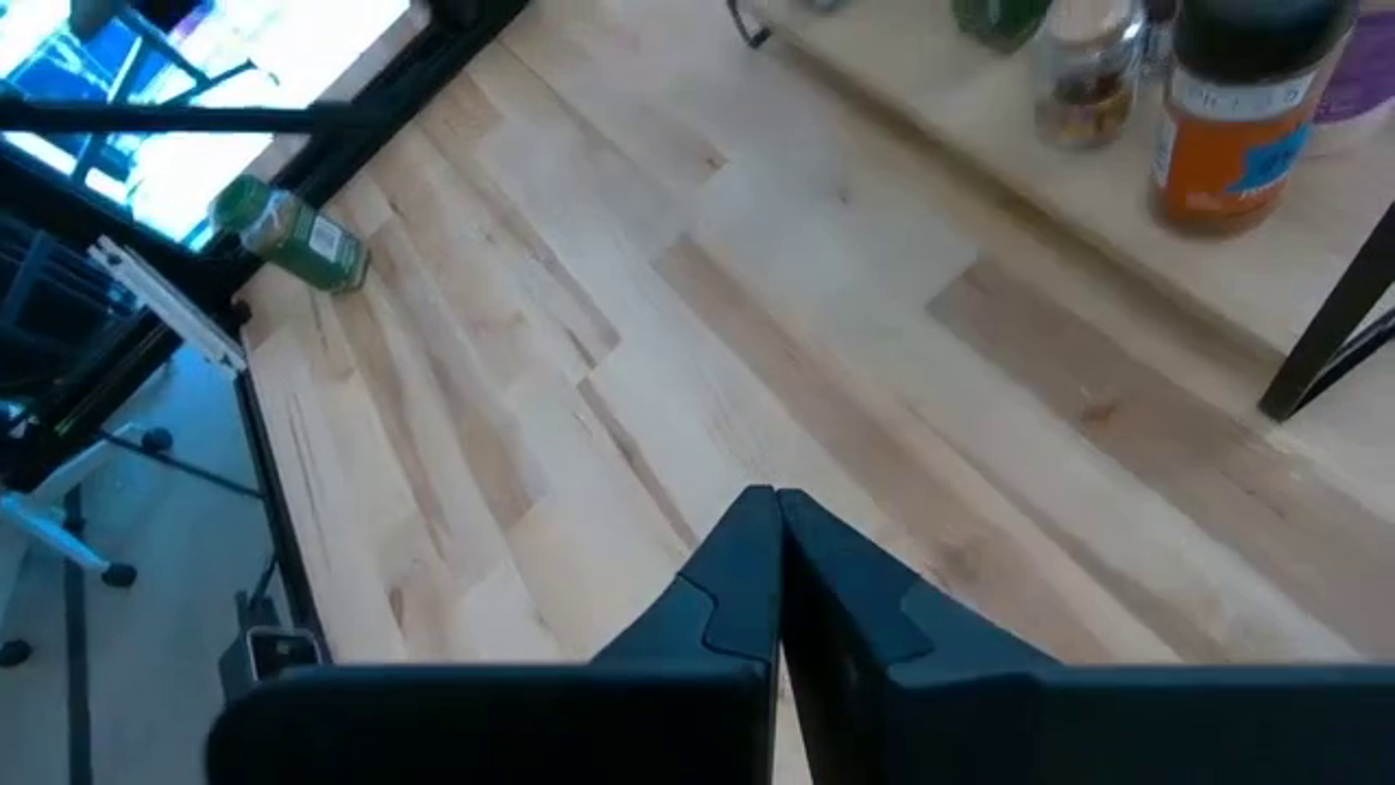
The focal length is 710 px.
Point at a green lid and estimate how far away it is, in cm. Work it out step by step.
Position in the image: (240, 203)
Opposite edges: (219, 225), (261, 183)
Size in the image = √((261 − 219)² + (225 − 183)²) = 59 px
True size ≈ 4.4 cm
Depth = focal length × true size ÷ size in the image = 710 × 4.4 ÷ 59 = 52.9 cm
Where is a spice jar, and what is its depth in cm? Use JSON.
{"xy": [1093, 46], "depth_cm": 27.1}
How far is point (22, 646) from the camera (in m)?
1.906
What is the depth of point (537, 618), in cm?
39.2
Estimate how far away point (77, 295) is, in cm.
220.8
